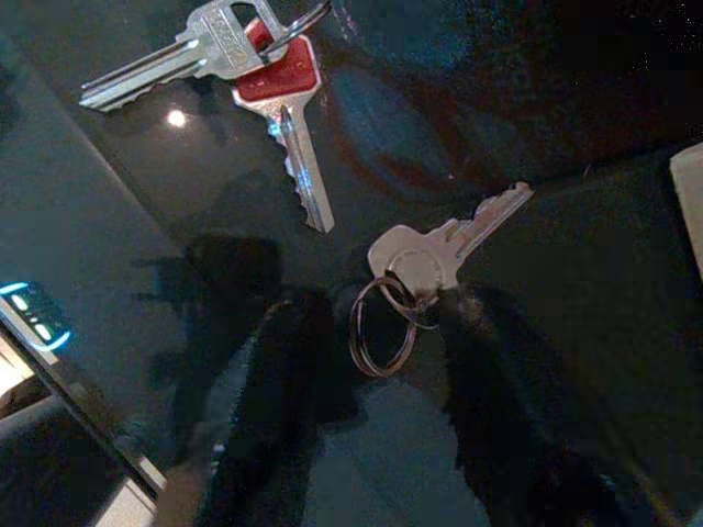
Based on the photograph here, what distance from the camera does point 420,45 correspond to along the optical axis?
0.386 feet

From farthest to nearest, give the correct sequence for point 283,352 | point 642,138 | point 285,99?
point 642,138 > point 285,99 > point 283,352

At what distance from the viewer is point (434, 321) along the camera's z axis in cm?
11.2

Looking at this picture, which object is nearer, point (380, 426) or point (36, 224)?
point (36, 224)

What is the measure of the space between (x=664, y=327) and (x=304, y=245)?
0.12 metres

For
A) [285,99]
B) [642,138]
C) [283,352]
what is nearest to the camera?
[283,352]

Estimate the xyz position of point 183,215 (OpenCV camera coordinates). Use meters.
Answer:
(-0.039, -0.010, 0.104)

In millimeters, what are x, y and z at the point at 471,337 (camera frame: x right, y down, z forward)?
(22, 14, 80)

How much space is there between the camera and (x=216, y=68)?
9.6 cm

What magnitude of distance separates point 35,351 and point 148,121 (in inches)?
2.21

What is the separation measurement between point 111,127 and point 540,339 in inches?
3.85

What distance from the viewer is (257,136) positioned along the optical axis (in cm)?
10.6

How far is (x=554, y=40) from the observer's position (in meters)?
0.13

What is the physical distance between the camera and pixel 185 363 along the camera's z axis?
0.334 feet

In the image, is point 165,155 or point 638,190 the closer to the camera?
point 165,155

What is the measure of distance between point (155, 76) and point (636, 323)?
15.6cm

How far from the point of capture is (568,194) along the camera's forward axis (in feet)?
0.44

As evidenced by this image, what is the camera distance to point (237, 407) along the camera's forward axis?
0.06m

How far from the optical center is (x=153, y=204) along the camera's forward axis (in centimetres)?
10.2

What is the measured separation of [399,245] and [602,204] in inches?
2.79

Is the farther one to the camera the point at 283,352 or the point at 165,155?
the point at 165,155

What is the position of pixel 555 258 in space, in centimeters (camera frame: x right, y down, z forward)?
(6.3, 0.0, 13.8)
